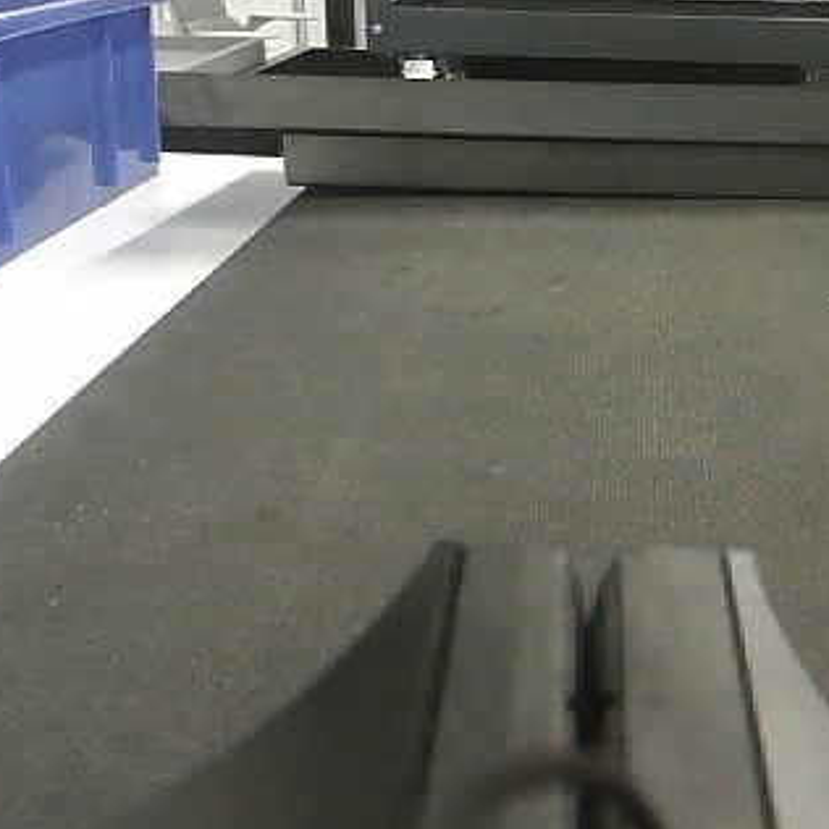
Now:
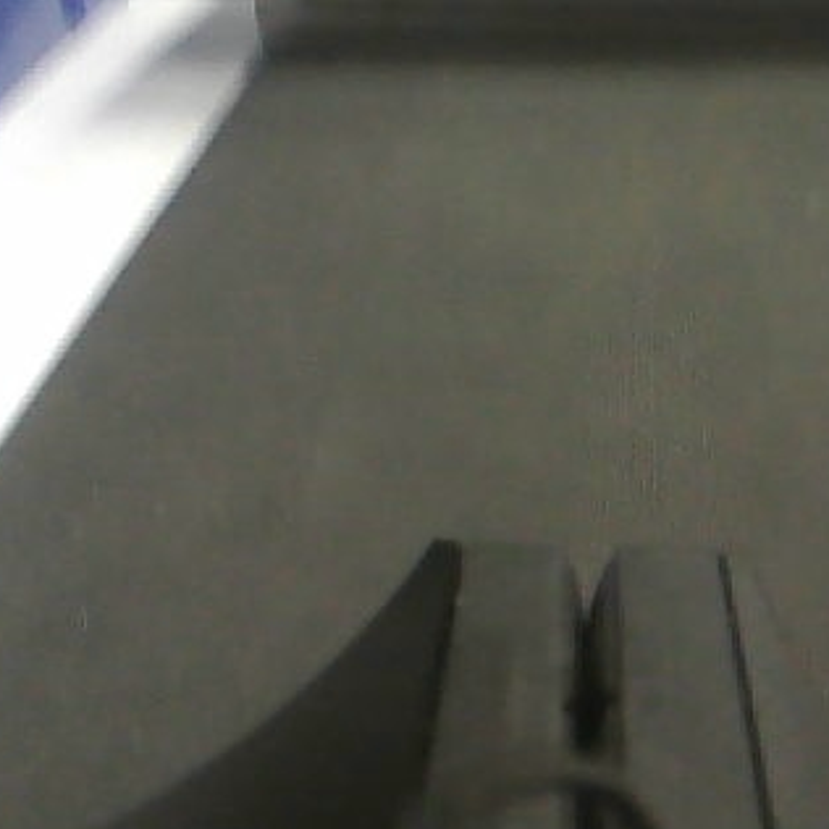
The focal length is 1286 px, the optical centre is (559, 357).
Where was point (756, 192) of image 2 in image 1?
[778, 292]
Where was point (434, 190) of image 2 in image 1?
[452, 290]
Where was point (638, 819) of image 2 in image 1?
on the gripper
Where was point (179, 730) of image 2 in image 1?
[149, 688]
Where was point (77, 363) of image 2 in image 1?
[75, 411]
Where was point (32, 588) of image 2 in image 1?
[1, 575]
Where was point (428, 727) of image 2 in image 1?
on the gripper
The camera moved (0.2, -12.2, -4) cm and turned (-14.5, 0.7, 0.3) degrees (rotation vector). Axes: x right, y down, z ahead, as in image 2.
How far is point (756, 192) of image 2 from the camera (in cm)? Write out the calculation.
Same point in image 1: (778, 292)
Lens distortion: small
With the camera's turn undone = (778, 292) rotated by (14.5, -0.7, -0.3) degrees = (770, -47)
Disparity in y = -47 - 192 = -239 px
Pixels from centre = -47 - 357 = -404 px
Depth = (focal length · move down - pixels from centre · move ahead) / disparity = (1286 · (-12.2) - (-404) · (-4)) / (-239) = (-15689.2 - 1616) / (-239) = -17305.2 / (-239) = 72.4 cm
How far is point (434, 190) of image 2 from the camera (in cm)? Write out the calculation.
Same point in image 1: (452, 290)
Lens distortion: small
With the camera's turn undone = (452, 290) rotated by (14.5, -0.7, -0.3) degrees = (429, -48)
Disparity in y = -48 - 190 = -238 px
Pixels from centre = -48 - 357 = -405 px
Depth = (focal length · move down - pixels from centre · move ahead) / disparity = (1286 · (-12.2) - (-405) · (-4)) / (-238) = (-15689.2 - 1620) / (-238) = -17309.2 / (-238) = 72.7 cm
